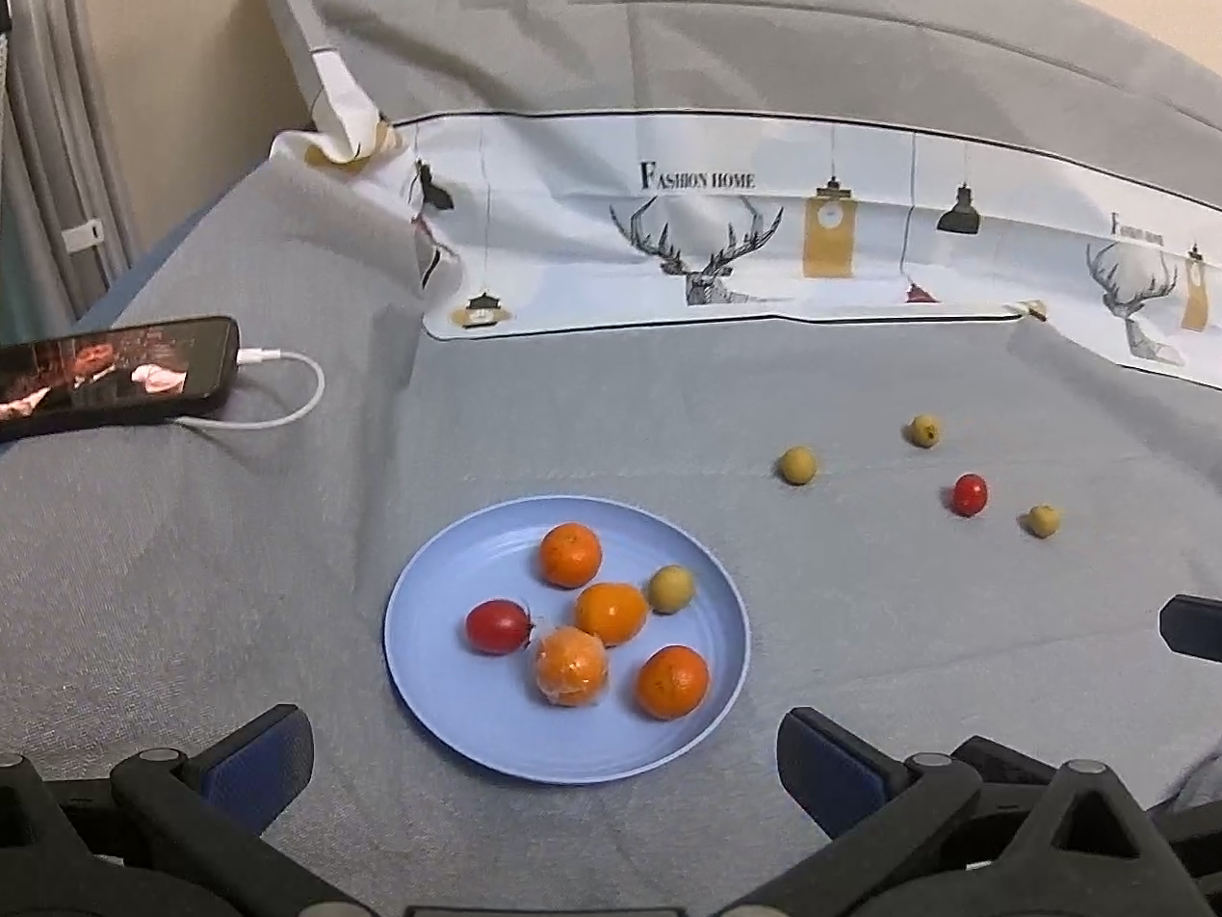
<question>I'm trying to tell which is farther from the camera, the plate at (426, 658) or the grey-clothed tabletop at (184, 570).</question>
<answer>plate</answer>
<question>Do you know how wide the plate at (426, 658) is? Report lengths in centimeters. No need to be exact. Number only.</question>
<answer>20</answer>
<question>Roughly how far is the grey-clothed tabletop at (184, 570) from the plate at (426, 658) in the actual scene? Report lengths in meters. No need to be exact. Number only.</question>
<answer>0.15</answer>
